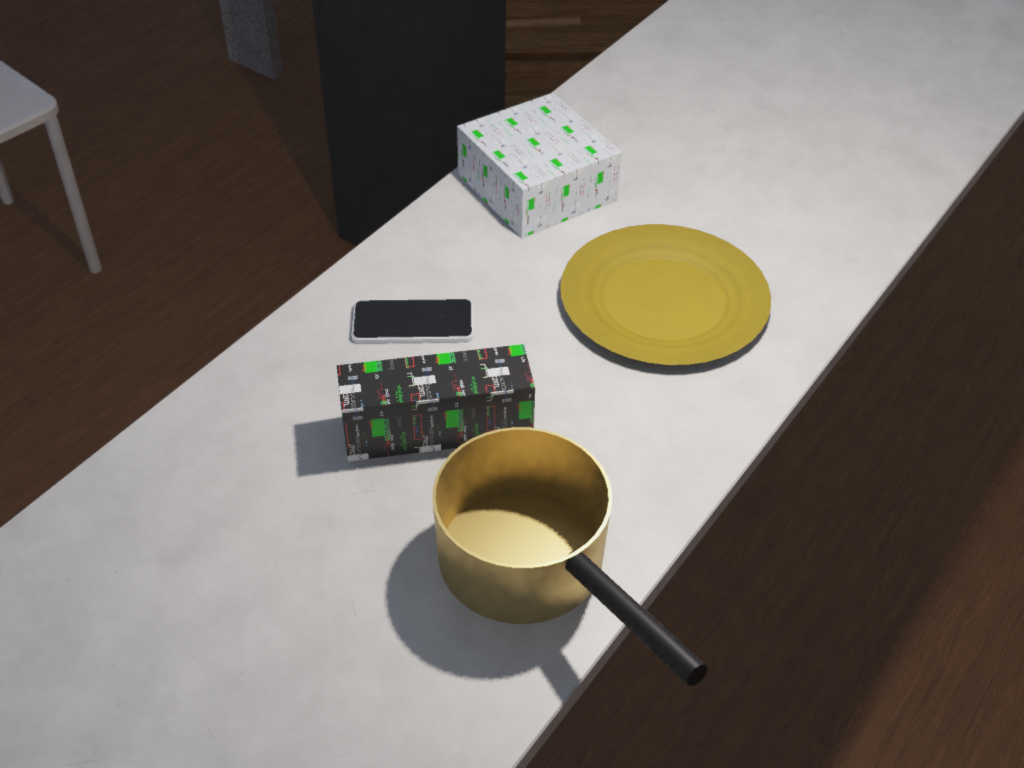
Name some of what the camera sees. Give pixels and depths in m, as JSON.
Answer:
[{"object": "phone", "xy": [412, 321], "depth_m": 1.475}, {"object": "box", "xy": [538, 164], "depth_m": 1.575}]

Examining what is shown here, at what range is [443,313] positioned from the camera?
4.873 ft

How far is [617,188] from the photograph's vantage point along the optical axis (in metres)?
1.64

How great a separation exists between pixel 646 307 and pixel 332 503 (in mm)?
458

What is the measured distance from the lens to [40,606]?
3.951 ft

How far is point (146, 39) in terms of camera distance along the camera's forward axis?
3699mm

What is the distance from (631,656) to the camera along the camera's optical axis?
226.5 centimetres

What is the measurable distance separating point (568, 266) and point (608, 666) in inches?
38.31

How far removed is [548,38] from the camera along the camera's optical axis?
131.59 inches

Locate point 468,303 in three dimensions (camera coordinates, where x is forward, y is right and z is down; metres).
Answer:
(1.498, -0.052, -0.096)

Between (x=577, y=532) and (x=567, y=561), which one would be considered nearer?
(x=567, y=561)

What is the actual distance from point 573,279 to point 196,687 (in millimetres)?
660

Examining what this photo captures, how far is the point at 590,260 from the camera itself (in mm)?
1548

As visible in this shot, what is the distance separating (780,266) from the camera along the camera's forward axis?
5.131 ft

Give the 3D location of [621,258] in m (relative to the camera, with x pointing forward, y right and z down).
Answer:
(1.560, 0.136, -0.156)

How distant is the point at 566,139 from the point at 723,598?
1.08 m

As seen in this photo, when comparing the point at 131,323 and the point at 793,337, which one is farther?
the point at 131,323

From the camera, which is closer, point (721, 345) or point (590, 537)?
point (590, 537)
